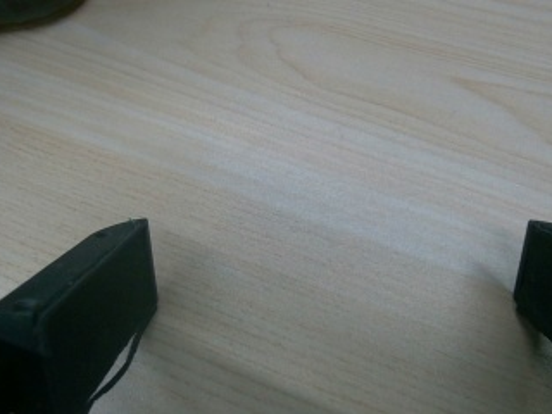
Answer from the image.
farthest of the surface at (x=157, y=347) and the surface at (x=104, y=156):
the surface at (x=104, y=156)
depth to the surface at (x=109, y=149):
4.8 in
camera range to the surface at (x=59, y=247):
4.3 in
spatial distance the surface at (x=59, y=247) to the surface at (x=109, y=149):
1.3 in
